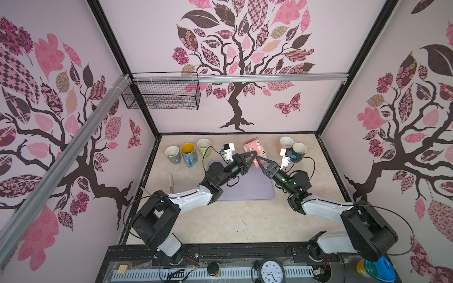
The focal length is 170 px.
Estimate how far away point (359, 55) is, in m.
0.845
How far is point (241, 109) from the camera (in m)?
1.146
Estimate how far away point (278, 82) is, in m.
0.993
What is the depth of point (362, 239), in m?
0.432
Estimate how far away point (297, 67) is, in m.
0.921
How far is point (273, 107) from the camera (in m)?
1.134
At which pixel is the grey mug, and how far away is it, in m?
(172, 152), 1.028 m
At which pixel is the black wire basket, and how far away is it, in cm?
(166, 91), 96.9 cm
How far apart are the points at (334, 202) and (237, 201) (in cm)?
48.9
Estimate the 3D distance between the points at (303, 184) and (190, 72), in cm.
79.7
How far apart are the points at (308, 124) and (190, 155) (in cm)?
86.8
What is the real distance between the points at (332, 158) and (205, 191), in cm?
93.4
